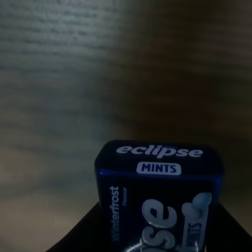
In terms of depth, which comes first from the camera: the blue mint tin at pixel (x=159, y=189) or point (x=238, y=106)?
The blue mint tin at pixel (x=159, y=189).
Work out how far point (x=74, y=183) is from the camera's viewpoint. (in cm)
11.9cm.
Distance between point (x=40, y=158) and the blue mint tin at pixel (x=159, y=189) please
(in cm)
7.3cm.
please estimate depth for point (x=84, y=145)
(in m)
0.111m.
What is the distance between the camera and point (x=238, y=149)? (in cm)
10.2cm.
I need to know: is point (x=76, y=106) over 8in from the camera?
No.
